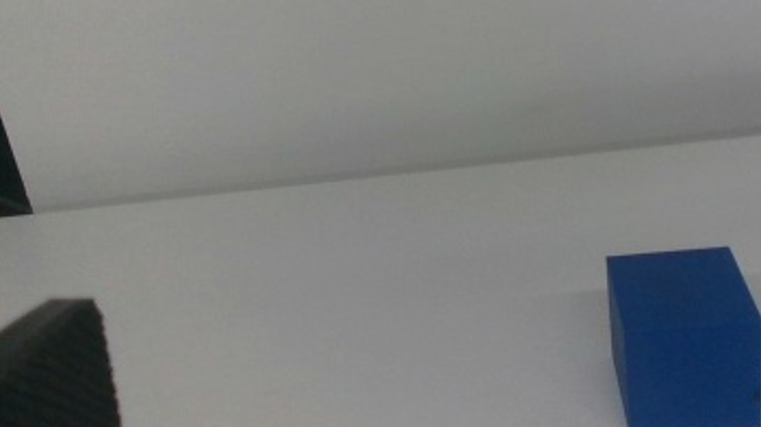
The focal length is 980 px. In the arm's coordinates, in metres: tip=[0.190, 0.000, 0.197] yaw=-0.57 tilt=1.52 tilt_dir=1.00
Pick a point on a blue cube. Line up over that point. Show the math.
Blue cube: at (686, 341)
Going straight down, the gripper lands: below the picture
Error right in the picture ≈ 0.068 m
Error up in the picture ≈ 0.189 m
Picture right, in the arm's axes = (cos(yaw), sin(yaw)) = (cos(-0.57), sin(-0.57)) = (0.842, -0.540)
Picture up, in the arm's axes = (-sin(yaw), cos(yaw)) = (0.540, 0.842)
Move = error right × picture right + error up × picture up = 0.068 × (0.842, -0.540) + 0.189 × (0.540, 0.842) = (0.159, 0.122) m
Goal = tip + move = (0.190, 0.000) + (0.159, 0.122) = (0.349, 0.122) m
Distance to move = √(0.159² + 0.122²) = 0.200 m
Lined up to begin with (within 0.02 m)? 0.200 ≥ 0.02, so no
